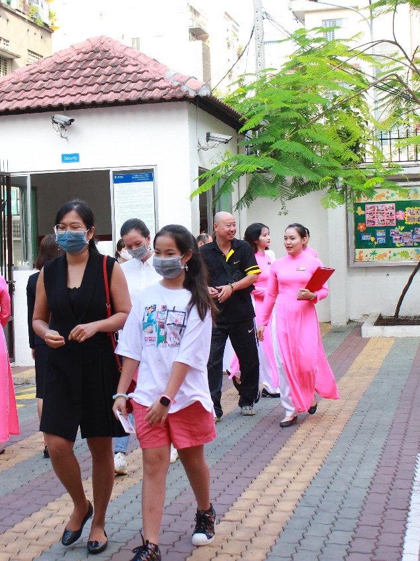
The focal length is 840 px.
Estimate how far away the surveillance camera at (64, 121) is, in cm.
1302.0
